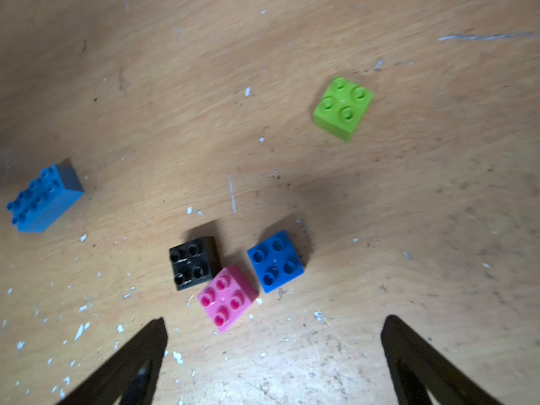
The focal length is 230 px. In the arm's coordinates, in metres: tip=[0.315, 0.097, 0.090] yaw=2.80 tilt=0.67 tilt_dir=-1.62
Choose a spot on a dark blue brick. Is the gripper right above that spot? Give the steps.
Dark blue brick: pixel (275, 261)
Going straight down, the gripper lands at: (291, 291)
Offset right in the image ≈ -0.009 m
Offset up in the image ≈ 0.022 m
Image right, in the arm's axes = (cos(yaw), sin(yaw)) = (cos(2.80), sin(2.80)) = (-0.942, 0.335)
Image up, in the arm's axes = (-sin(yaw), cos(yaw)) = (-0.335, -0.942)
Move = offset right * image right + offset up * image up = -0.009 * (-0.942, 0.335) + 0.022 * (-0.335, -0.942) = (0.001, -0.024) m
New position = tip + move = (0.315, 0.097) + (0.001, -0.024) = (0.316, 0.073) m
Distance to move = sqrt(0.001^2 + (-0.024)^2) = 0.024 m
Lined up (within 0.02 m)? 0.024 >= 0.02, so no
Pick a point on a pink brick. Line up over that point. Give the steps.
Pink brick: pixel (227, 298)
Going straight down, the gripper lands at: (291, 291)
Offset right in the image ≈ -0.044 m
Offset up in the image ≈ -0.003 m
Image right, in the arm's axes = (cos(yaw), sin(yaw)) = (cos(2.80), sin(2.80)) = (-0.942, 0.335)
Image up, in the arm's axes = (-sin(yaw), cos(yaw)) = (-0.335, -0.942)
Move = offset right * image right + offset up * image up = -0.044 * (-0.942, 0.335) + (-0.003) * (-0.335, -0.942) = (0.042, -0.012) m
New position = tip + move = (0.315, 0.097) + (0.042, -0.012) = (0.357, 0.085) m
Distance to move = sqrt(0.042^2 + (-0.012)^2) = 0.044 m
Lined up before the move (within 0.02 m)? 0.044 >= 0.02, so no
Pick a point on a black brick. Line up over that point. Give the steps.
Black brick: pixel (193, 262)
Going straight down, the gripper lands at: (291, 291)
Offset right in the image ≈ -0.073 m
Offset up in the image ≈ 0.020 m
Image right, in the arm's axes = (cos(yaw), sin(yaw)) = (cos(2.80), sin(2.80)) = (-0.942, 0.335)
Image up, in the arm's axes = (-sin(yaw), cos(yaw)) = (-0.335, -0.942)
Move = offset right * image right + offset up * image up = -0.073 * (-0.942, 0.335) + 0.020 * (-0.335, -0.942) = (0.062, -0.043) m
New position = tip + move = (0.315, 0.097) + (0.062, -0.043) = (0.377, 0.054) m
Distance to move = sqrt(0.062^2 + (-0.043)^2) = 0.075 m
Lined up before the move (within 0.02 m)? 0.075 >= 0.02, so no
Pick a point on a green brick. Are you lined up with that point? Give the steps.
Green brick: pixel (344, 109)
Going straight down, the gripper lands at: (291, 291)
Offset right in the image ≈ 0.041 m
Offset up in the image ≈ 0.121 m
Image right, in the arm's axes = (cos(yaw), sin(yaw)) = (cos(2.80), sin(2.80)) = (-0.942, 0.335)
Image up, in the arm's axes = (-sin(yaw), cos(yaw)) = (-0.335, -0.942)
Move = offset right * image right + offset up * image up = 0.041 * (-0.942, 0.335) + 0.121 * (-0.335, -0.942) = (-0.079, -0.100) m
New position = tip + move = (0.315, 0.097) + (-0.079, -0.100) = (0.236, -0.003) m
Distance to move = sqrt((-0.079)^2 + (-0.100)^2) = 0.127 m
Lined up (within 0.02 m)? 0.127 >= 0.02, so no
